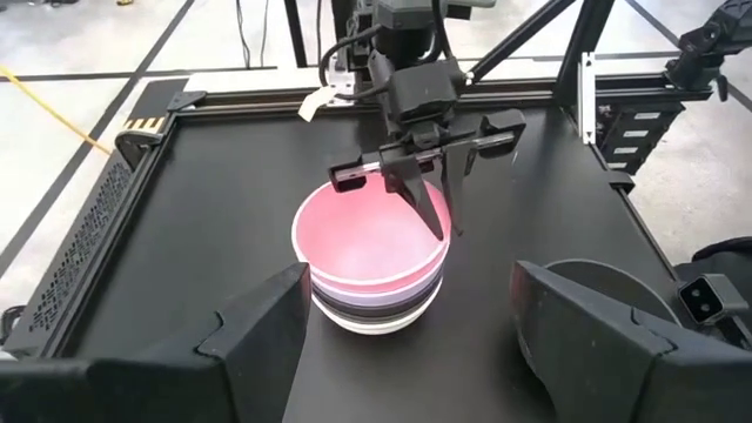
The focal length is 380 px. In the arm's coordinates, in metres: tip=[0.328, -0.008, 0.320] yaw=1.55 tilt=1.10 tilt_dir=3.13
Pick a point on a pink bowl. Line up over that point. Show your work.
Pink bowl: at (364, 240)
Where the gripper would land: below the image
Error right in the image: about -0.031 m
Error up in the image: about 0.213 m
Image right, in the arm's axes = (cos(yaw), sin(yaw)) = (cos(1.55), sin(1.55)) = (0.021, 1.000)
Image up, in the arm's axes = (-sin(yaw), cos(yaw)) = (-1.000, 0.021)
Move = error right * image right + error up * image up = -0.031 * (0.021, 1.000) + 0.213 * (-1.000, 0.021) = (-0.214, -0.027) m
Target = tip + move = (0.328, -0.008) + (-0.214, -0.027) = (0.114, -0.035) m
Length of the move = sqrt((-0.214)^2 + (-0.027)^2) = 0.216 m
Already lined up (within 0.02 m)? 0.216 >= 0.02, so no
